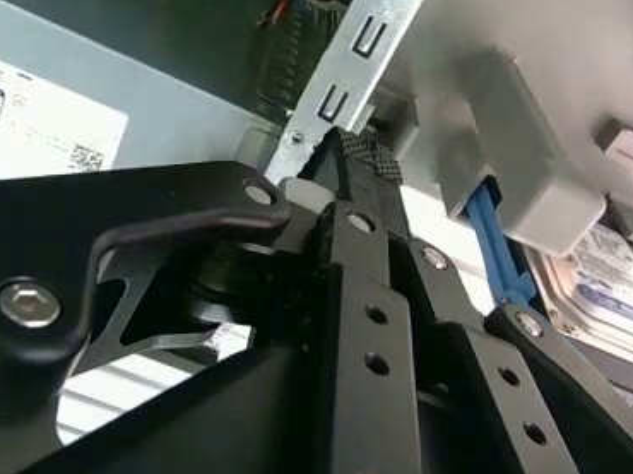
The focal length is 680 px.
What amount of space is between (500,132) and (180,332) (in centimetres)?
23.0

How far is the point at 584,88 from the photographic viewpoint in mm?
360

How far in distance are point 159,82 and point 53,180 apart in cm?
12.3

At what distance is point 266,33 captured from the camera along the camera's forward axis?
0.265 m

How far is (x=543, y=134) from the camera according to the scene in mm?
270

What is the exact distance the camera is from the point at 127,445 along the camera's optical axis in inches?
2.62

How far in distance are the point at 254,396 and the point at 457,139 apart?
31.9 cm

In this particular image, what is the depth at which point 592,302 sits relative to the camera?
29.1 centimetres

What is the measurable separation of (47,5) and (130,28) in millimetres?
26

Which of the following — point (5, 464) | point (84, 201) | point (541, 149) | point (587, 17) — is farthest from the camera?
point (587, 17)

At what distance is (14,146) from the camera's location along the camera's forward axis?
220 mm

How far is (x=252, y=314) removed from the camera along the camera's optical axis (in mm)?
112

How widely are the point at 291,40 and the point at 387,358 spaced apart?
7.94 inches

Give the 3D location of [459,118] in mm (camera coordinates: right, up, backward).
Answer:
(79, 65, -373)

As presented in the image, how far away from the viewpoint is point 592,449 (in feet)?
0.335

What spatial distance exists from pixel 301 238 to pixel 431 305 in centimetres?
2.5

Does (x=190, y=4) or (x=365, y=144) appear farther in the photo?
(x=190, y=4)

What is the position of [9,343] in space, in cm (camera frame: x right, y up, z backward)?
(-3.0, -1.0, -6.6)

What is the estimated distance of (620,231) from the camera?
0.378 metres

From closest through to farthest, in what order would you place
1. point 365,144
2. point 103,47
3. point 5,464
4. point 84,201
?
point 5,464 → point 84,201 → point 365,144 → point 103,47

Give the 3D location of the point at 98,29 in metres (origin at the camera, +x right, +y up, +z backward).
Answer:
(-0.068, 0.064, -0.207)

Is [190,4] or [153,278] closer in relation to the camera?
[153,278]

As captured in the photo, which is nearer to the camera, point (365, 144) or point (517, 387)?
point (517, 387)
